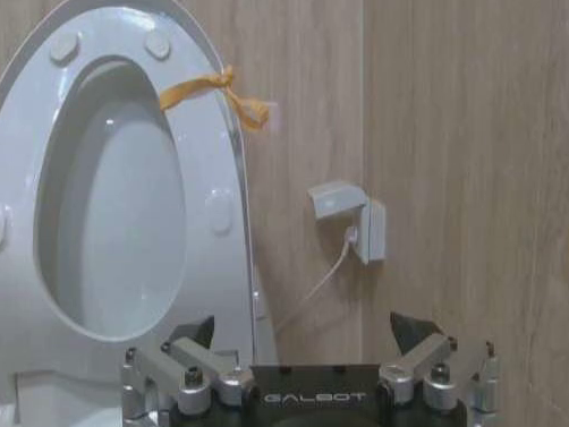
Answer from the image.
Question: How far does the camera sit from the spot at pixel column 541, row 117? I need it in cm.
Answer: 40.2 cm

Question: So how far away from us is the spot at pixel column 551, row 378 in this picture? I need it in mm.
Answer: 400 mm

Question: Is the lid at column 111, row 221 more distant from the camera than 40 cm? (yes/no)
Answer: Yes

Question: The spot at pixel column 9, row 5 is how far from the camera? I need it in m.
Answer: 0.777 m

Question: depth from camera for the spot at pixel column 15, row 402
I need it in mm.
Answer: 491 mm

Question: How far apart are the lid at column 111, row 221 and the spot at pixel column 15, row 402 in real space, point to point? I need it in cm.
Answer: 21.9 cm

